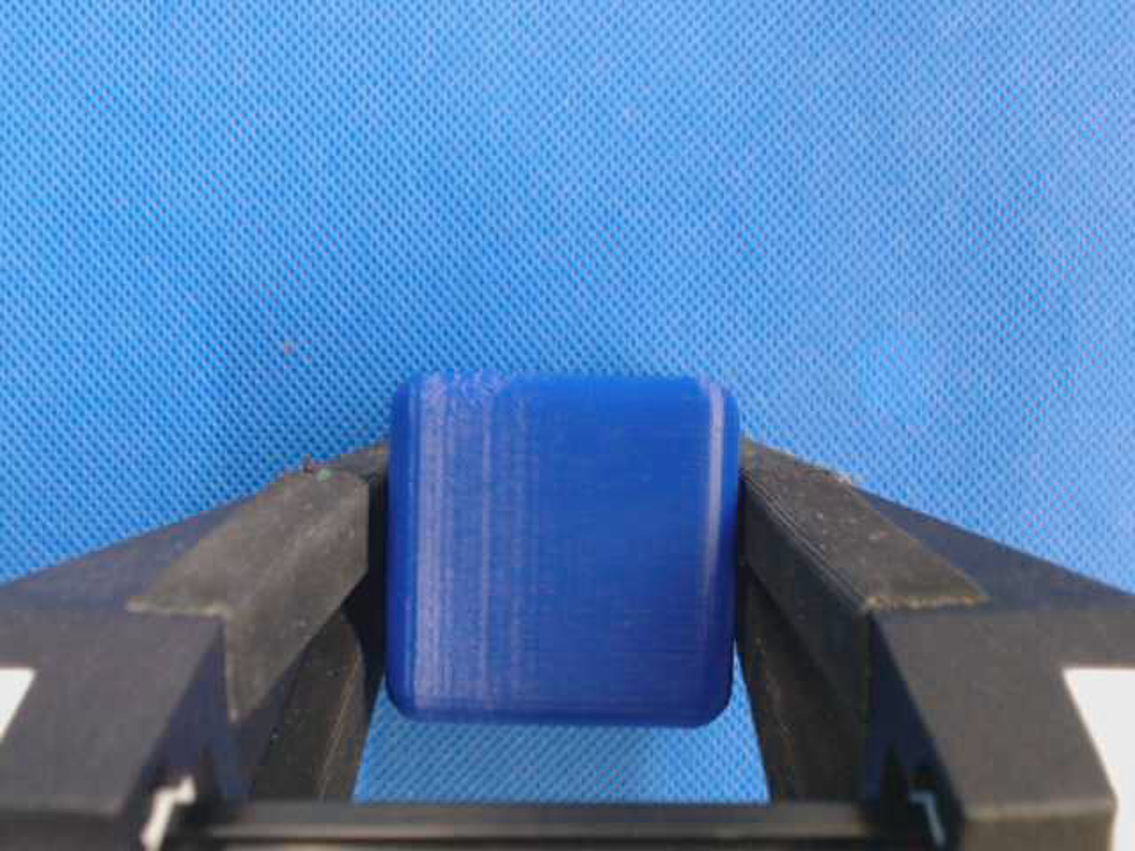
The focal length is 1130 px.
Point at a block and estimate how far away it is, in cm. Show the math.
Pixel: (561, 545)
Opposite edges: (389, 546), (735, 553)
Size in the image = √((735 - 389)² + (553 - 546)²) = 346 px
Actual size ≈ 4.1 cm
Distance = focal length × actual size / size in the image = 1130 × 4.1 / 346 = 13.4 cm
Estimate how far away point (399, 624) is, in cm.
13.3
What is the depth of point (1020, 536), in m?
0.180
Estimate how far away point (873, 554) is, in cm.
10.7
